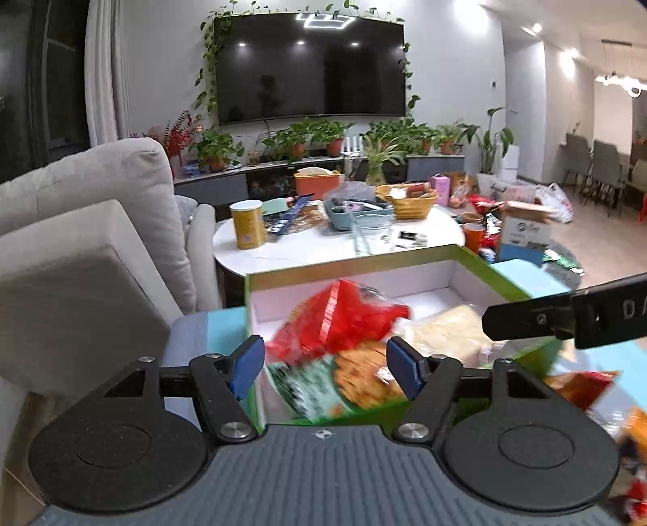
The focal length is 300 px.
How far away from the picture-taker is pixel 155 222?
382mm

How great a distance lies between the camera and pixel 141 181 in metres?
0.337

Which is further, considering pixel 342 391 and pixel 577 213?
pixel 577 213

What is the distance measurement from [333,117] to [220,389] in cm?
252.6

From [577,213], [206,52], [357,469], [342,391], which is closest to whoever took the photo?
[357,469]

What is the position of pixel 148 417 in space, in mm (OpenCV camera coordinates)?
(-42, 35, 58)

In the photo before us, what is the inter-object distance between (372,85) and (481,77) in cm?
140.7

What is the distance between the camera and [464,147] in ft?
8.602

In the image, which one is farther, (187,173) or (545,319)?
(187,173)

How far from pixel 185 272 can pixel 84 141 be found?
1850 millimetres

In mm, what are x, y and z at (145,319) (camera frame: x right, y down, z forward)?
(-244, 67, 364)

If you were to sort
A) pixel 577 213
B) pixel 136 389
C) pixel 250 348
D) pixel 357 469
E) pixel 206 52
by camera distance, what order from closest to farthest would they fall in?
1. pixel 357 469
2. pixel 136 389
3. pixel 250 348
4. pixel 206 52
5. pixel 577 213

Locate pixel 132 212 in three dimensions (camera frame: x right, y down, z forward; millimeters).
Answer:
(-254, -79, 342)

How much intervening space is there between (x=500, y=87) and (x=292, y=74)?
7.865ft

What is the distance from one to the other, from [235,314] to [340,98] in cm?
233.7

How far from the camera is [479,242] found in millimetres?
825

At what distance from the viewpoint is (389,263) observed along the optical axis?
1.201ft

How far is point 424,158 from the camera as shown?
2.425 m

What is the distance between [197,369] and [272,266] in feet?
2.038

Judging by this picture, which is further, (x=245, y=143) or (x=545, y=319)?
(x=245, y=143)

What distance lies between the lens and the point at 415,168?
8.017 feet

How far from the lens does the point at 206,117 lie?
197.4cm

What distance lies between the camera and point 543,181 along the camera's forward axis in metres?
3.264
